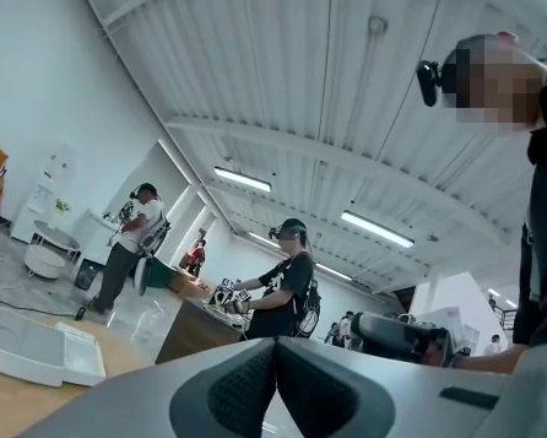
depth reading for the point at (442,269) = 275 cm
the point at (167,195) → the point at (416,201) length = 480 cm
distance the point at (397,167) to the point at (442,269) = 247 cm
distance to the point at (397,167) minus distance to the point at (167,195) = -202 cm
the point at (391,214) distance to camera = 269 cm
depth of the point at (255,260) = 501 cm
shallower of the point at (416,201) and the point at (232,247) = the point at (416,201)
